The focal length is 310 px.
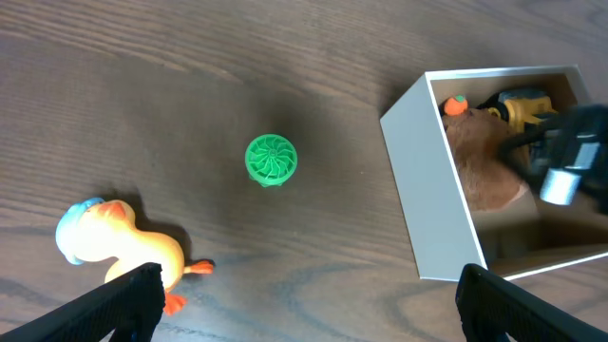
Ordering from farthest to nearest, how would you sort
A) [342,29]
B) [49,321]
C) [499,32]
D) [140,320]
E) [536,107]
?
[499,32] > [342,29] > [536,107] > [140,320] > [49,321]

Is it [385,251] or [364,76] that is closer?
[385,251]

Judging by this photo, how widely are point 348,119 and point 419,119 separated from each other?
0.10 m

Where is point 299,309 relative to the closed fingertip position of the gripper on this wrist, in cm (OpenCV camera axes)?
(-0.6, 9.9, 20.1)

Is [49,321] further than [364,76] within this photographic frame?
No

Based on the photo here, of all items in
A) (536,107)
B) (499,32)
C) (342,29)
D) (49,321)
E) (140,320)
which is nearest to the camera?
(49,321)

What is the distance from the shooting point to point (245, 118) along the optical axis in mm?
341

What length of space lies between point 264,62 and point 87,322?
1.117ft

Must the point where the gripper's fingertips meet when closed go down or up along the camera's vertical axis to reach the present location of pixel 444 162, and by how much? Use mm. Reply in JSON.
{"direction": "up", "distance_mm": 41}

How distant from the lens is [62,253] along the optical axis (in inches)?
10.64

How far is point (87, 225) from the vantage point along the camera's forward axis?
24.0 centimetres

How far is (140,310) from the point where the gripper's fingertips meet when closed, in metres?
0.05

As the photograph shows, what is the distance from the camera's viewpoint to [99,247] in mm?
243

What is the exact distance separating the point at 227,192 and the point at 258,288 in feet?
0.32

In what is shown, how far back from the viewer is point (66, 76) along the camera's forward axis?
315 millimetres

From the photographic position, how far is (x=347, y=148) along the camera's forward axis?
35.5 cm

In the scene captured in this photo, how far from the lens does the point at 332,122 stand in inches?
14.19

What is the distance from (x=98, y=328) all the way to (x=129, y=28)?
1.216 feet

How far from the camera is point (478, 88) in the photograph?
1.051ft

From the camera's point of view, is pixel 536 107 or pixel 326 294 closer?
pixel 326 294

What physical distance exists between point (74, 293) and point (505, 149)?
395mm

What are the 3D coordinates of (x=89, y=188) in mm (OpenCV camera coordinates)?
(-205, 16, 289)

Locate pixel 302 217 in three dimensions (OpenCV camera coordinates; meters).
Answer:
(-0.004, 0.048, 0.322)

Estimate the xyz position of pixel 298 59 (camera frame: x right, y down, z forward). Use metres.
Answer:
(-0.010, -0.136, 0.375)

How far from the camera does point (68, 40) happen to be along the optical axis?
12.84 inches

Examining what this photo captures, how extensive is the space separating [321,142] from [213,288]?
0.612 feet

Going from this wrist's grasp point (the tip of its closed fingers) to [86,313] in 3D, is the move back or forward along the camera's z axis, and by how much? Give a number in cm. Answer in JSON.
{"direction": "back", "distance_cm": 3.0}
